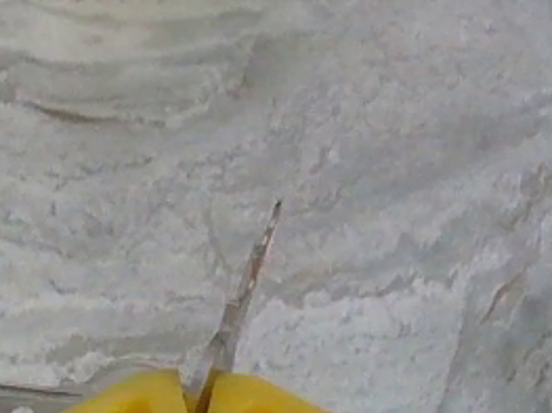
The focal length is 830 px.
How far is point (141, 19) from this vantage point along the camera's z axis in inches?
8.77

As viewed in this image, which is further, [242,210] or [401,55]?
[401,55]

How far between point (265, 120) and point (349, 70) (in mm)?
49

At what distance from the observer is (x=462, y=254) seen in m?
0.297

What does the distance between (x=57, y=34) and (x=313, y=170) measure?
3.59 inches

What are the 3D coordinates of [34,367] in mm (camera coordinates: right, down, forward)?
(-52, 35, 176)

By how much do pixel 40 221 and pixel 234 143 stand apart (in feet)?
0.223

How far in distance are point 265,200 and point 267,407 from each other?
0.155 m

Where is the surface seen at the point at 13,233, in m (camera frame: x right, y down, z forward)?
(-0.059, 0.006, 0.180)

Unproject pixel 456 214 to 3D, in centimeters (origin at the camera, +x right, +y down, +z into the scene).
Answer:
(6.2, 0.2, 30.1)

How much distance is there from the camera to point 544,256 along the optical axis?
333mm

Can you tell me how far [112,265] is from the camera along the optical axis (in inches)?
7.73

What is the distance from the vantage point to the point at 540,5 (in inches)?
15.54

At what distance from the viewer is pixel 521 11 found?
379 mm

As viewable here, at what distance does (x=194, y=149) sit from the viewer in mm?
224

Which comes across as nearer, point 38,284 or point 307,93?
point 38,284

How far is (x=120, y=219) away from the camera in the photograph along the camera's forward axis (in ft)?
0.661

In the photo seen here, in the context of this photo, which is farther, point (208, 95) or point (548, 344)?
point (548, 344)

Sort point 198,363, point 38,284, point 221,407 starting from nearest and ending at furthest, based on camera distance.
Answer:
point 221,407
point 38,284
point 198,363

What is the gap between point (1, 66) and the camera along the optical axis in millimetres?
188

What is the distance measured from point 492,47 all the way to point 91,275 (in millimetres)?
225

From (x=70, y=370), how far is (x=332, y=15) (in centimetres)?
15.7

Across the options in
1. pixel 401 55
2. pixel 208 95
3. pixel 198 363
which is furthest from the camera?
pixel 401 55
